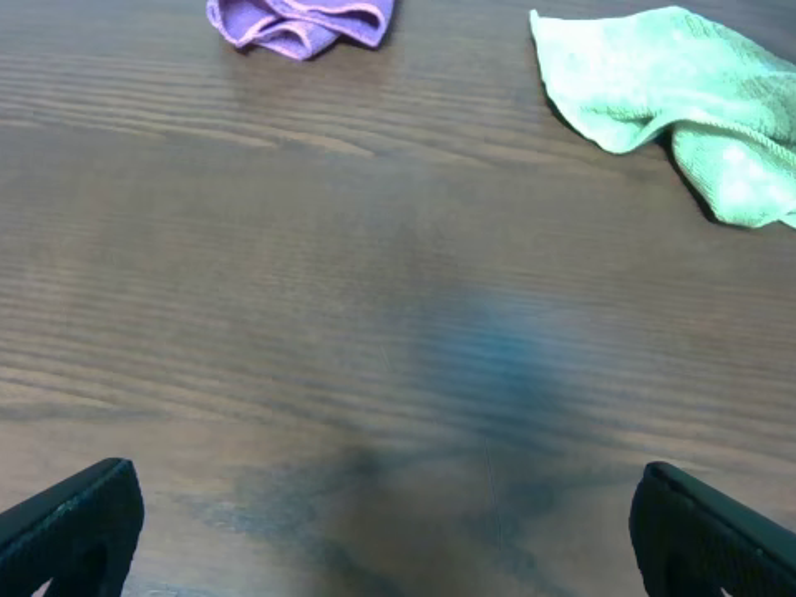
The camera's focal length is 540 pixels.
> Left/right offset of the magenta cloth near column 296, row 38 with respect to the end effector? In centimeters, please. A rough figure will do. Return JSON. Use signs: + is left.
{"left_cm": 6}
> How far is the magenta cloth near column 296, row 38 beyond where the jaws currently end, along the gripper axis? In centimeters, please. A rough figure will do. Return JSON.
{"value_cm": 36}
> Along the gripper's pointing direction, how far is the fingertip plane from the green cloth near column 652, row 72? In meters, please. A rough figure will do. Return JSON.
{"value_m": 0.32}
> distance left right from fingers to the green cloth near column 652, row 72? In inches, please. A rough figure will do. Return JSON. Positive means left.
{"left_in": -7}
